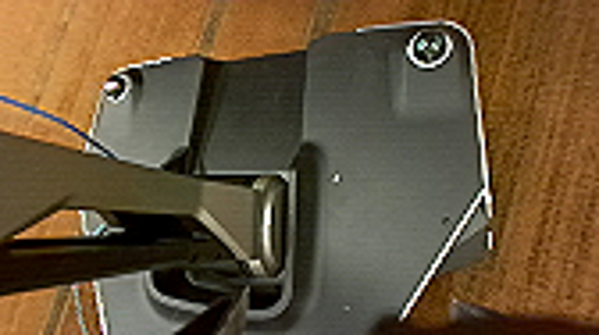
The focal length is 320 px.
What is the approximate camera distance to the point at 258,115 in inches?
20.16

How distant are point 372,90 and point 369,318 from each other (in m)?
0.28

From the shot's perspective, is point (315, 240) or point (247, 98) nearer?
point (315, 240)

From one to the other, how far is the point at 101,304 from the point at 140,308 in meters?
0.08

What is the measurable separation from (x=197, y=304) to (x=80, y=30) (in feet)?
3.54

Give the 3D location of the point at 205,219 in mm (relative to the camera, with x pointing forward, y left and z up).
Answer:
(306, 89, -49)

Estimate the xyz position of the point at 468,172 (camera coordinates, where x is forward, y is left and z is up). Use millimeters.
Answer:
(371, -196, -6)

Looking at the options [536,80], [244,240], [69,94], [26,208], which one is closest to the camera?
[26,208]

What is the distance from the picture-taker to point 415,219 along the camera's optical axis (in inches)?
14.72

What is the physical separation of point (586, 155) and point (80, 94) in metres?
1.29

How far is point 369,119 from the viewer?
0.42 m

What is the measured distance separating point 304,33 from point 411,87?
0.46m

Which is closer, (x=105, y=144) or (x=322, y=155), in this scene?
(x=322, y=155)

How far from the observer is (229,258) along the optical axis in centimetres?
37.4

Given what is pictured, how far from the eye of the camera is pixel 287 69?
0.53 meters

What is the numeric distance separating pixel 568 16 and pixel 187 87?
735 mm

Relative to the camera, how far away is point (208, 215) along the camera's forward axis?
12.23 inches

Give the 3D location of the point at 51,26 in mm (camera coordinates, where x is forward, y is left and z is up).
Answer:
(1105, 850, 486)

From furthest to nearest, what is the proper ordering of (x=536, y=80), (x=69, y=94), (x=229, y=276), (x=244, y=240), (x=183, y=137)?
(x=69, y=94)
(x=536, y=80)
(x=183, y=137)
(x=229, y=276)
(x=244, y=240)

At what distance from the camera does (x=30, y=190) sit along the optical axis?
0.17 metres

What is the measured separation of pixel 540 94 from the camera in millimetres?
616

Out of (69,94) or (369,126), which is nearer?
(369,126)

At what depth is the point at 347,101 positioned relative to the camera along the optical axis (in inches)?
17.16
